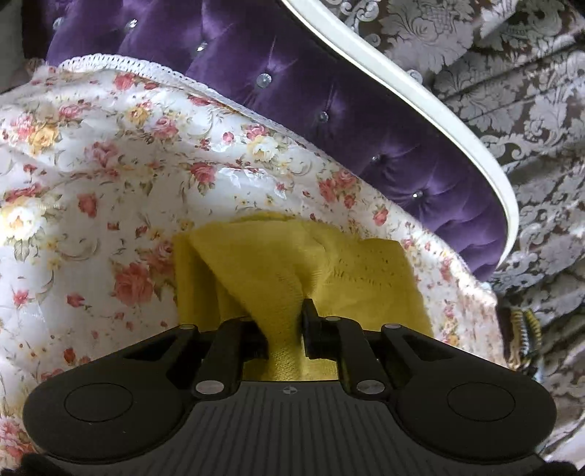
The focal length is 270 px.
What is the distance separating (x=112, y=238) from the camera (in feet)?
0.449

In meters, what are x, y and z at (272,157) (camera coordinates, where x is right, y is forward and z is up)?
(-0.016, 0.264, 0.086)

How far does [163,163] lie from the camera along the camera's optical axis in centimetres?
18.2

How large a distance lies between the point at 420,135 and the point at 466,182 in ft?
0.413

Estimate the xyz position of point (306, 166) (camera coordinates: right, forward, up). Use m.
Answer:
(0.018, 0.279, 0.081)

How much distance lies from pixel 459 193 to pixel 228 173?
371 mm

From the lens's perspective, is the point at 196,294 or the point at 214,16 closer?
the point at 196,294

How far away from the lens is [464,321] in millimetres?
352

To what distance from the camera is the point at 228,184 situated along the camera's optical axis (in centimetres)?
21.1

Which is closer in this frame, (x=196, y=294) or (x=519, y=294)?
(x=196, y=294)

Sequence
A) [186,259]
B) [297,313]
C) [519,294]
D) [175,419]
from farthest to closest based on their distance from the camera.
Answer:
[519,294]
[186,259]
[297,313]
[175,419]

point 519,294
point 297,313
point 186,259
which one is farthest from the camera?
point 519,294

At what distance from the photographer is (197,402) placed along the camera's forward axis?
54mm

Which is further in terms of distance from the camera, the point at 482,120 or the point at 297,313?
the point at 482,120

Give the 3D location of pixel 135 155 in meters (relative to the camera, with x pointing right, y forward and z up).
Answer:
(-0.117, 0.176, 0.068)

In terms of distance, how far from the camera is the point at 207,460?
1.46 inches

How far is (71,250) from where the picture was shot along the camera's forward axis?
0.116 meters

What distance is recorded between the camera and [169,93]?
21.6 centimetres

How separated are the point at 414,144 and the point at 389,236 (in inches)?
5.43

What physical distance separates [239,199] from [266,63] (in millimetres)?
196

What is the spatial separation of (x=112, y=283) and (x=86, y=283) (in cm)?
1.6

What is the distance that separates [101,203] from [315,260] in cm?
14.1

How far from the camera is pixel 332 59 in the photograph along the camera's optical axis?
284mm
